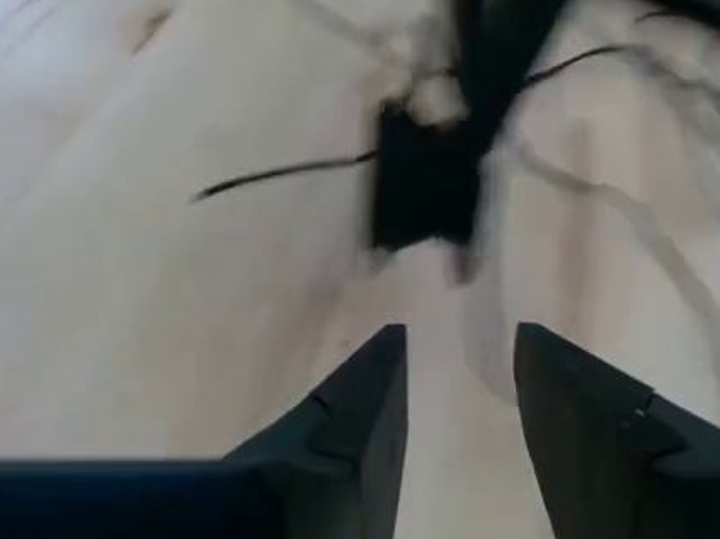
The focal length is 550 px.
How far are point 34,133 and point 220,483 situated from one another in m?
0.24

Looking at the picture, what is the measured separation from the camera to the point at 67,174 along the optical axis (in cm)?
22.6

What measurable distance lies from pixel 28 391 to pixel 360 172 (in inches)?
6.00

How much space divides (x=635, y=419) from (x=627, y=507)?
10 millimetres

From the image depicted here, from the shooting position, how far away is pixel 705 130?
0.33m

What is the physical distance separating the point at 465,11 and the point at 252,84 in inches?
6.21

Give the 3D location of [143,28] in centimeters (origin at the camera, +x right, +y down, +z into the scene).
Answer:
(-10.4, -11.7, 27.5)

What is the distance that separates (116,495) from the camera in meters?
0.04

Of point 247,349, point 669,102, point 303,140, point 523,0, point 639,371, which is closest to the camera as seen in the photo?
point 523,0

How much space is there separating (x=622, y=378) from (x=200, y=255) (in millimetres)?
175

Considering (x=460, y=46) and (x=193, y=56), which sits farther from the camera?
(x=193, y=56)

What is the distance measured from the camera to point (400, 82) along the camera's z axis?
0.29 metres

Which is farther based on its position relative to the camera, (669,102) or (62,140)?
(669,102)

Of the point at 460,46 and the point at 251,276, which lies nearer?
the point at 460,46

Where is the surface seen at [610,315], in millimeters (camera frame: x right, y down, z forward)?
(115, 21, 243)

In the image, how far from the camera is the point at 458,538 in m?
0.18

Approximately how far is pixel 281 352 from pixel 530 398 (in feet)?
0.41

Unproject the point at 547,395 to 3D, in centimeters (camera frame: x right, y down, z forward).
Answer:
(3.0, 2.0, 8.6)

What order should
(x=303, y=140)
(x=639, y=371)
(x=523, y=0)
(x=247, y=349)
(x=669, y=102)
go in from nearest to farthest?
(x=523, y=0) → (x=247, y=349) → (x=639, y=371) → (x=303, y=140) → (x=669, y=102)

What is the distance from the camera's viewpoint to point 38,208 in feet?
0.71

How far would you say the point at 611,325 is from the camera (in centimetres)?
24.0

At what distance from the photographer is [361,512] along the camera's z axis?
0.07m

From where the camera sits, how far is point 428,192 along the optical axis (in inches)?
6.33
